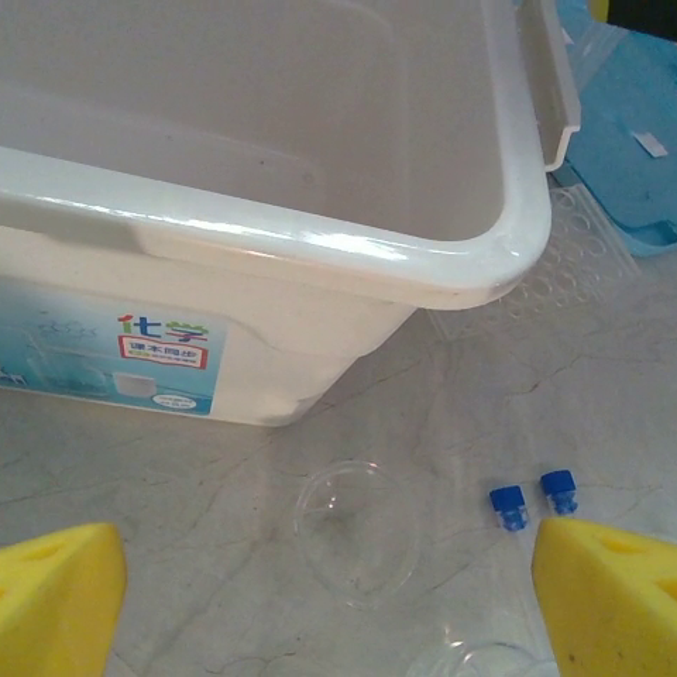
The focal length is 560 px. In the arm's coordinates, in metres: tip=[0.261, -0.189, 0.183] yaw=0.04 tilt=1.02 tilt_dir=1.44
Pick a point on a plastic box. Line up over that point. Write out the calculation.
Plastic box: pixel (179, 205)
Spot straight below the gripper: (218, 623)
Gap right in the picture ~ -0.033 m
Gap up in the picture ~ 0.060 m
Picture right, in the arm's axes = (cos(yaw), sin(yaw)) = (cos(0.04), sin(0.04)) = (0.999, 0.040)
Picture up, in the arm's axes = (-sin(yaw), cos(yaw)) = (-0.040, 0.999)
Move = gap right * picture right + gap up * picture up = -0.033 * (0.999, 0.040) + 0.060 * (-0.040, 0.999) = (-0.035, 0.059) m
Goal = tip + move = (0.261, -0.189) + (-0.035, 0.059) = (0.226, -0.130) m
Length of the move = sqrt((-0.035)**2 + 0.059**2) = 0.069 m
Lined up to begin with (within 0.02 m)? 0.069 >= 0.02, so no
